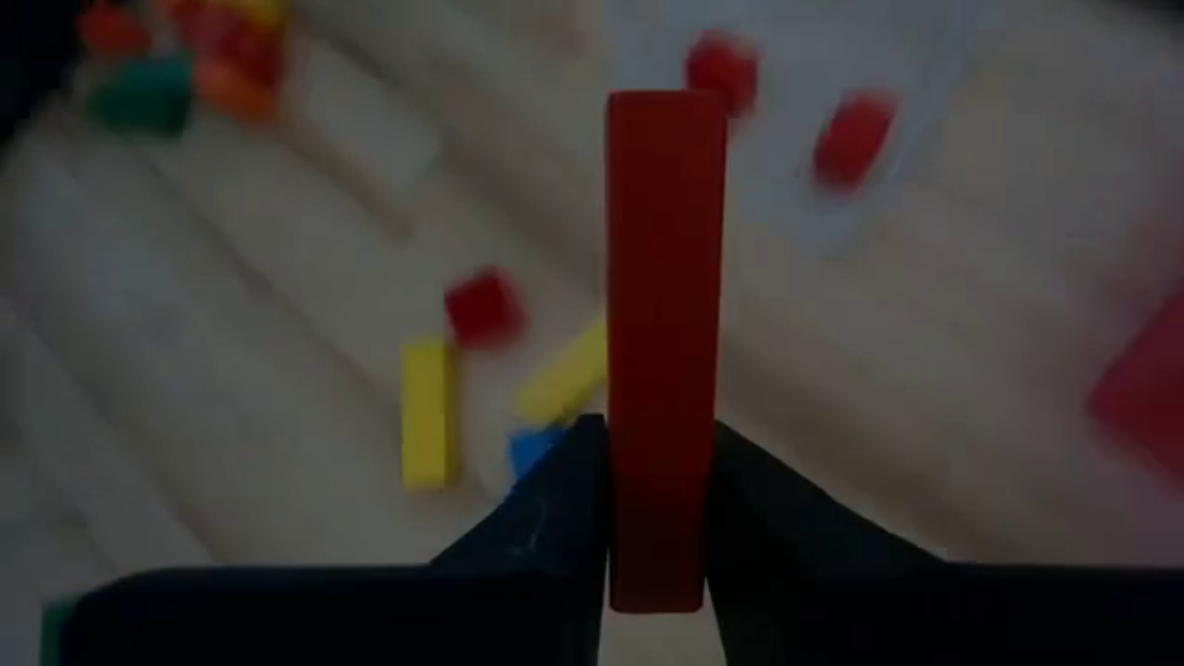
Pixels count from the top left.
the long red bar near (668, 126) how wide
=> 1.4 centimetres
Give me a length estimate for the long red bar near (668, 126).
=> 7.4 centimetres
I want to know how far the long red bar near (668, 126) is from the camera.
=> 7.2 centimetres
